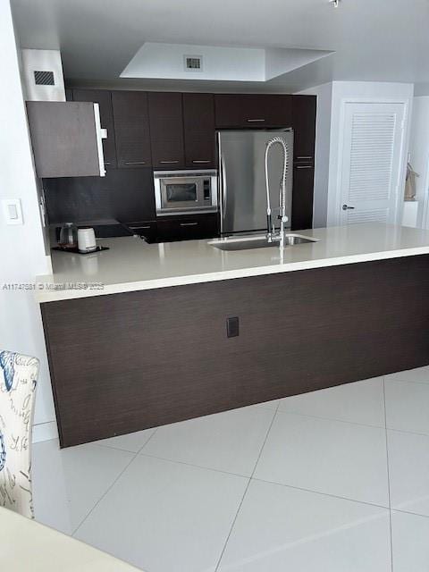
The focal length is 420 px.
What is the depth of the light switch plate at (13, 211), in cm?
196.2
